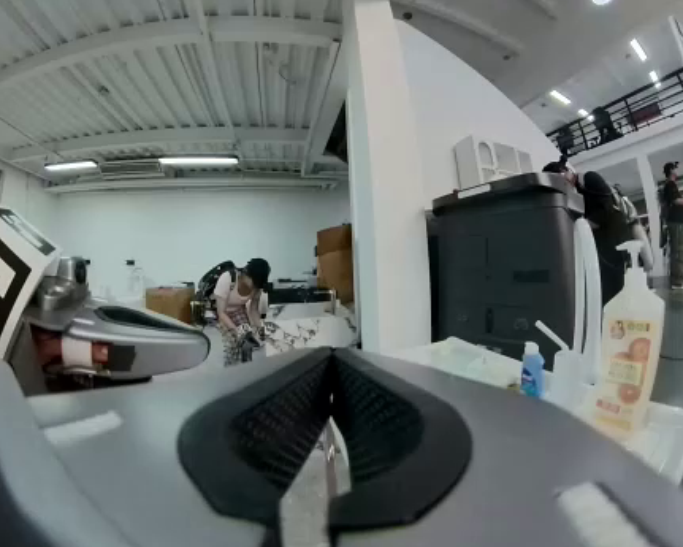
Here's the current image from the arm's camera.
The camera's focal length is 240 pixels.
The estimated depth of pixel (144, 146) from the camera is 8.2 feet.
The camera is separated from pixel (504, 138) by 7.1 feet.
The actual distance between pixel (144, 146) and pixel (159, 276) is close to 7.5 feet.
The real-world distance between pixel (248, 113) and pixel (138, 168) is approximately 7.9 feet.
Of pixel (248, 113) and pixel (480, 51), the camera is closer to pixel (248, 113).
The actual distance between pixel (186, 181) and pixel (480, 51) is close to 22.1 feet.
